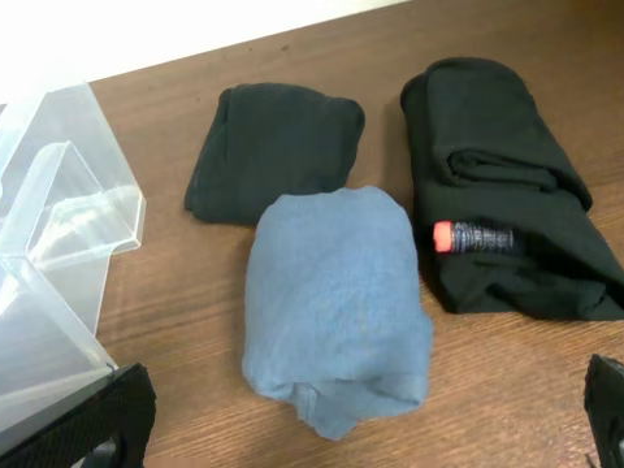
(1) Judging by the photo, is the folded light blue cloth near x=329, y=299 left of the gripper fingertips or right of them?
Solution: left
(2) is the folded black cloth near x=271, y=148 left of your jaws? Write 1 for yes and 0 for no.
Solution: 1
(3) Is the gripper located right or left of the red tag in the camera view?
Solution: left
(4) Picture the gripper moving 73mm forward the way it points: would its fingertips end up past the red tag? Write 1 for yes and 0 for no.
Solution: 0
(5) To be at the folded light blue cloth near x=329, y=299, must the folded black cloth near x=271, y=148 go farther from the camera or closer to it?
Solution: closer
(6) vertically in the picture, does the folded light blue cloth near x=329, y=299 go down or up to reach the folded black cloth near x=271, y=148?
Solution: up
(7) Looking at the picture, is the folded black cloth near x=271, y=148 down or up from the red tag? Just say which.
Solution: up
